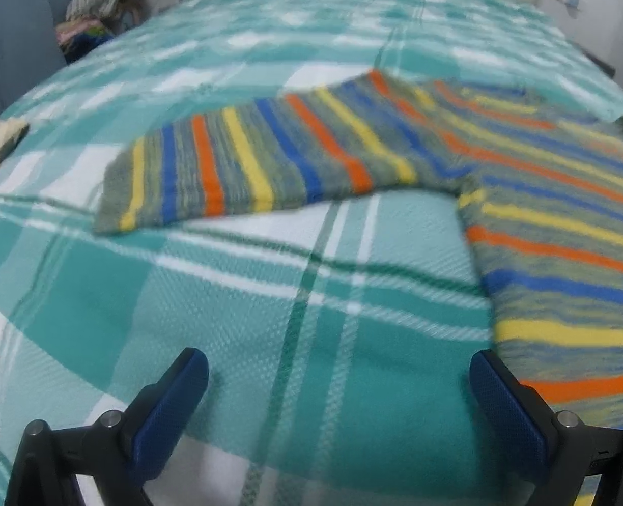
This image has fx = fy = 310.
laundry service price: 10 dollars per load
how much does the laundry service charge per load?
10 dollars

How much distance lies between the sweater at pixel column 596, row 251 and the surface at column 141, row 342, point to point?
10.2 in.

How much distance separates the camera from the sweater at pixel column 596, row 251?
5.4 in.

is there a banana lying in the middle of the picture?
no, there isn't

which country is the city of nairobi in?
nairobi is in kenya.

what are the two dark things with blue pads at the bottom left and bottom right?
they look like the fingers of a gripper.

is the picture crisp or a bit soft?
a bit soft and blurry

